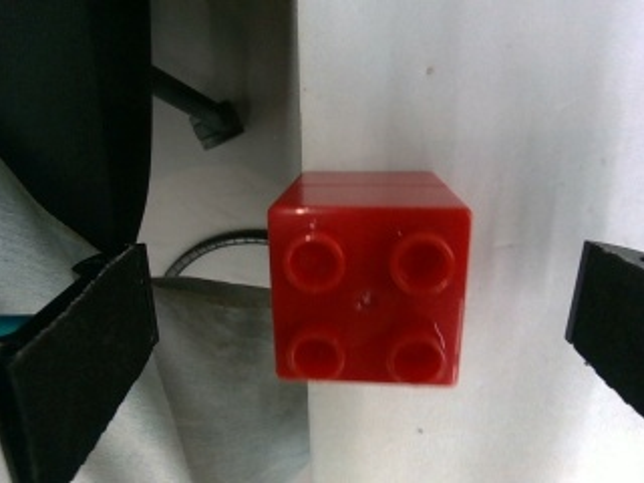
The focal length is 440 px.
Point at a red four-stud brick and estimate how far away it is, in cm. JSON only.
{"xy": [369, 276], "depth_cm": 7.0}
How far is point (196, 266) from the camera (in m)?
0.664
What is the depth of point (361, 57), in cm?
9.6
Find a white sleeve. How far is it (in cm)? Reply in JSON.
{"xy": [9, 250], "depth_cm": 20.2}
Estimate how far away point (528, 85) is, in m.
0.096
